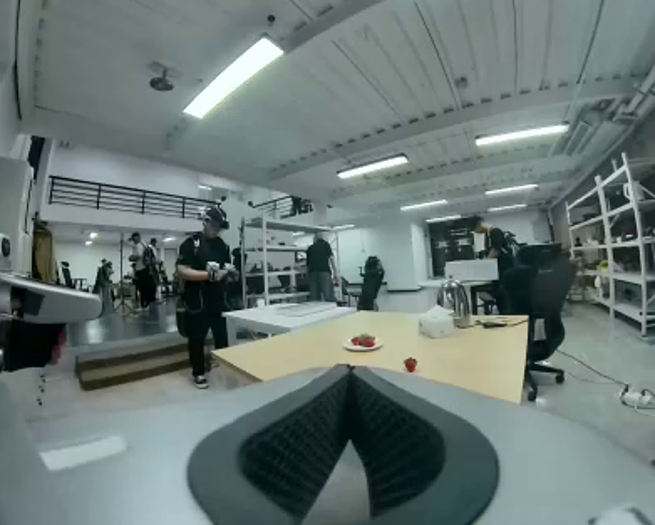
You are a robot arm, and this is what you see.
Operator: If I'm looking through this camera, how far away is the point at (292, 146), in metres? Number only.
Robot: 3.52
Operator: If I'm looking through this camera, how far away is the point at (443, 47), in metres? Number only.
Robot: 1.62
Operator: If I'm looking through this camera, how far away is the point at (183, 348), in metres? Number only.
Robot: 2.86
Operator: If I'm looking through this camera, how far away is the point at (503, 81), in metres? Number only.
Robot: 1.90
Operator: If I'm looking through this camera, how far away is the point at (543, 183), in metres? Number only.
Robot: 3.83
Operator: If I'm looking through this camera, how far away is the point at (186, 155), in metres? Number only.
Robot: 3.38
